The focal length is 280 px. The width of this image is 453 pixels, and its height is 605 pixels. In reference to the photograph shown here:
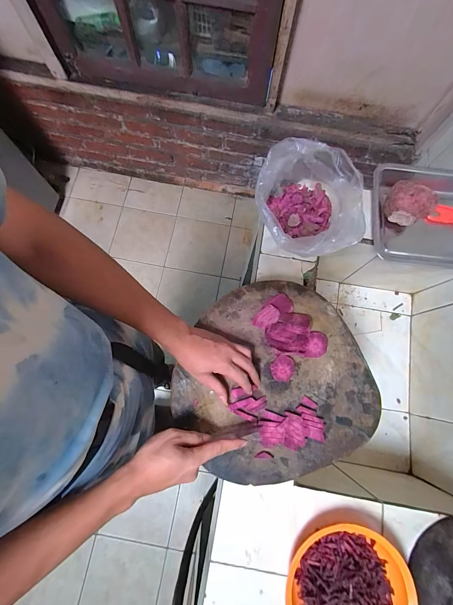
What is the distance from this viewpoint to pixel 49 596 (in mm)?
1076

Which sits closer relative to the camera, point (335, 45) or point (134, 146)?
point (335, 45)

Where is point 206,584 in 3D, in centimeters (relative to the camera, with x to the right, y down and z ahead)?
(-3.4, 48.0, 47.8)

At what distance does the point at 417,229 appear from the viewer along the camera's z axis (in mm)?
676

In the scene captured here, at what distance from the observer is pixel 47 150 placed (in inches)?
56.59

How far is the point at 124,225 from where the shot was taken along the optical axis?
1.454 metres

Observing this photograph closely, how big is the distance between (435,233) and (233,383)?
23.42 inches

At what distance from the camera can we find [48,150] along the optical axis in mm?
1434

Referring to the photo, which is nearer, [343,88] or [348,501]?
[348,501]

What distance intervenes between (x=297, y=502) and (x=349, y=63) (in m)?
1.304

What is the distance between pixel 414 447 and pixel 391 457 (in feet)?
0.221

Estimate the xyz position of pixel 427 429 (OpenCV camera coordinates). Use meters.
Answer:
(0.529, 0.334, 0.736)

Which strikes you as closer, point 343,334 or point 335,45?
point 343,334

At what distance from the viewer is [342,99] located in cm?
103.9

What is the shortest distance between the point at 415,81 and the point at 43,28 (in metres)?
1.249

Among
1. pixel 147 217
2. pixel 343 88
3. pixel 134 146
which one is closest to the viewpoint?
pixel 343 88

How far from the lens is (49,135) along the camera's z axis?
133.8 centimetres

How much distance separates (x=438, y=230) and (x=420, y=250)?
0.183 feet

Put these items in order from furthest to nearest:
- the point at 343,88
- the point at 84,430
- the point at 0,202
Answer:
the point at 343,88, the point at 84,430, the point at 0,202

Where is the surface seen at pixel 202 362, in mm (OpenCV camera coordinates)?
(-39, 98, 456)

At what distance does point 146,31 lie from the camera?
93.1 centimetres

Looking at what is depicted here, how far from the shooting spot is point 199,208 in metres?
1.501

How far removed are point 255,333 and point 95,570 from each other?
1.278 m
